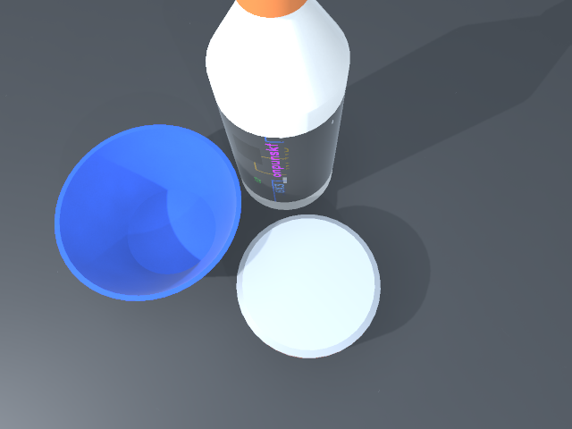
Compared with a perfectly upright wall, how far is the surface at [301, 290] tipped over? 90°
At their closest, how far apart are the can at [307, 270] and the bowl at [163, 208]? 12 mm
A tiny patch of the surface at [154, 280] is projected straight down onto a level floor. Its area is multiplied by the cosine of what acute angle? 64°
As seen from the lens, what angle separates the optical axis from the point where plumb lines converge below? 20°
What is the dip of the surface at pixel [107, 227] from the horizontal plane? 64°
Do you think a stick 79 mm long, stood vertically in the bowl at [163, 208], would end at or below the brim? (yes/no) no
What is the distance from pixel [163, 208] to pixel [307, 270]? 116 mm
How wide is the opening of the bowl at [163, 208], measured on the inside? 103 mm
